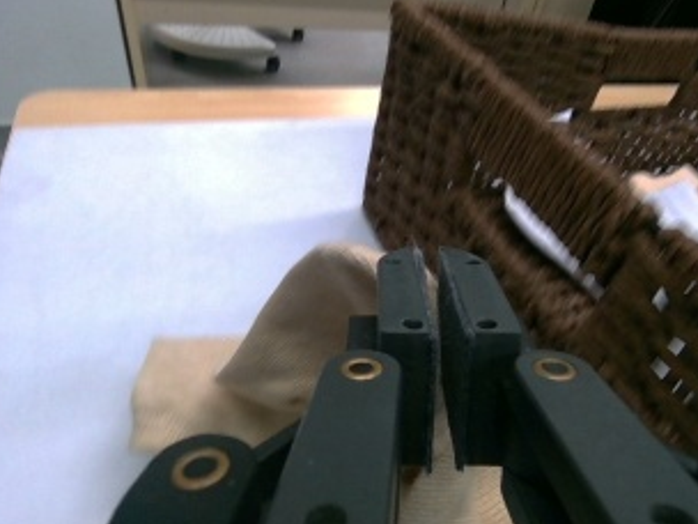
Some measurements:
- farther item, pixel (x=602, y=86) vs the basket wall seen at (x=487, y=134): pixel (x=602, y=86)
- pixel (x=212, y=384) or pixel (x=402, y=166) in front: pixel (x=212, y=384)
- pixel (x=494, y=437) distance from lens: 7.9 cm
- point-to-point distance the basket wall seen at (x=487, y=134)–pixel (x=602, y=86): 17.8 cm
- pixel (x=106, y=391) camera range: 20.3 cm
- depth reading for pixel (x=246, y=224): 28.9 cm
- pixel (x=350, y=40) depth (from camera): 223.6 cm
